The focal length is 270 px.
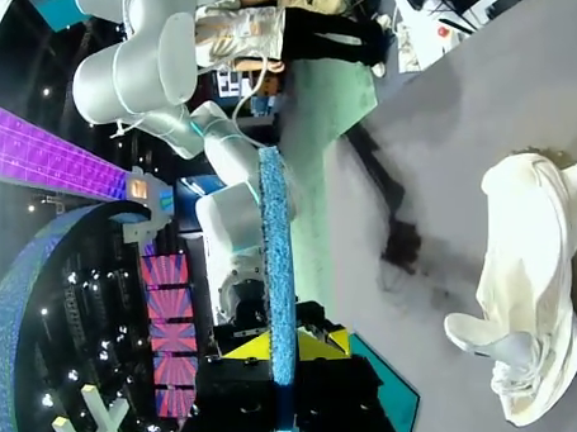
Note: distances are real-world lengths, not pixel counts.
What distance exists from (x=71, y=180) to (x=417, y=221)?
5.609m

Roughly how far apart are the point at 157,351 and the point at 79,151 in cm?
518.0

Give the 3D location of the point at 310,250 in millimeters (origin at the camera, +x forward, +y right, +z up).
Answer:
(4211, 338, -539)

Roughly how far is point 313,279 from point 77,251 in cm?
471.0

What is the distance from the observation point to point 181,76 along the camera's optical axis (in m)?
0.316

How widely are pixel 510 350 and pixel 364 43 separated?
198.8cm

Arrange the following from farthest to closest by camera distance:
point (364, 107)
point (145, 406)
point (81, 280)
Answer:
point (145, 406) > point (81, 280) > point (364, 107)

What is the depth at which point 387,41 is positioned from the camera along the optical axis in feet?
5.075

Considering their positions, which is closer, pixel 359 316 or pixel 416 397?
pixel 416 397

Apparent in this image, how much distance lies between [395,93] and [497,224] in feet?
1.227

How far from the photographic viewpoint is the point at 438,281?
38.6cm

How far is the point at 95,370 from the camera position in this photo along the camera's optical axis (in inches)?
149.33

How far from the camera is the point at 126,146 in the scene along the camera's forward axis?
18.344 ft

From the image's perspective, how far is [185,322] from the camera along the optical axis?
602.3cm

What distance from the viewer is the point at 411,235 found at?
0.466 m

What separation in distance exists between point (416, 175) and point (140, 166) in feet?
22.679

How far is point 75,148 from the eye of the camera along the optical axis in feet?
12.774

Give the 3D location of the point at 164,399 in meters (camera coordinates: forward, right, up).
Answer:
(5.327, -3.389, -4.790)

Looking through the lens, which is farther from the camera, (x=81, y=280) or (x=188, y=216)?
(x=188, y=216)

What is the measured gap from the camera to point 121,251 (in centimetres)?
561.2

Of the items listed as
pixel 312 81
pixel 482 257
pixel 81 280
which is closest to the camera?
pixel 482 257

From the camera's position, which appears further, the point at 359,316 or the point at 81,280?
the point at 81,280

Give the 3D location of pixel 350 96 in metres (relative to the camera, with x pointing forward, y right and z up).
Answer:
(2.297, 0.568, 1.126)
